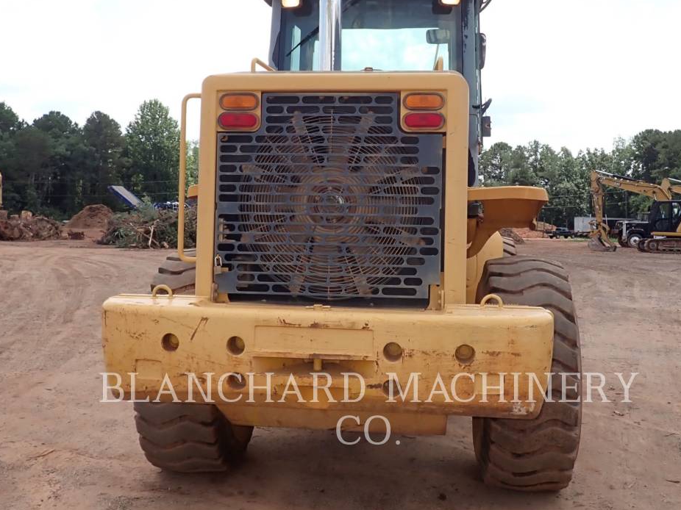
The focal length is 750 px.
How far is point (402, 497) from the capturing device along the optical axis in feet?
13.0

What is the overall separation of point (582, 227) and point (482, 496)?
145 feet

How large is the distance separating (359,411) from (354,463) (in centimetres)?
151

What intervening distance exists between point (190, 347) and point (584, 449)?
2.92 metres

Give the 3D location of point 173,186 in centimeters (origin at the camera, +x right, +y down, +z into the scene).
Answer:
(-1269, -527, 5688)

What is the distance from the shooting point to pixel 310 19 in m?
4.82

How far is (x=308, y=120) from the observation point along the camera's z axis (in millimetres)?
3186

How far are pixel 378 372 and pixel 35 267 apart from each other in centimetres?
1319

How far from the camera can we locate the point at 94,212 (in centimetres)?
3598

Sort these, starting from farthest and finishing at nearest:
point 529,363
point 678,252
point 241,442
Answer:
point 678,252 → point 241,442 → point 529,363

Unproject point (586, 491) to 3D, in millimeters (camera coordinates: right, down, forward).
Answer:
(1323, 1266, 4102)

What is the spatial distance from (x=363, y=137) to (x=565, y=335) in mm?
1303

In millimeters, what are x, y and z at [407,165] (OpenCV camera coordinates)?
(282, -380, 3150)

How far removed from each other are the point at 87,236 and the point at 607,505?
92.4ft

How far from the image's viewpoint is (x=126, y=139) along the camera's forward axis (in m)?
58.8

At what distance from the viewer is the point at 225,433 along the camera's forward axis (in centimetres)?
407

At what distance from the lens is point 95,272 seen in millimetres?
14451

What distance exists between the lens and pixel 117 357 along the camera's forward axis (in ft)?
10.0

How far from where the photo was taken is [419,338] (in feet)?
9.35

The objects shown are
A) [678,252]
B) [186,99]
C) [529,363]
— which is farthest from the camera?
[678,252]

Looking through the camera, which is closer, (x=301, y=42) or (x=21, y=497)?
(x=21, y=497)

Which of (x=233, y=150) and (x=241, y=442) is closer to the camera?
(x=233, y=150)

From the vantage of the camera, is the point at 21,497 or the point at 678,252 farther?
the point at 678,252
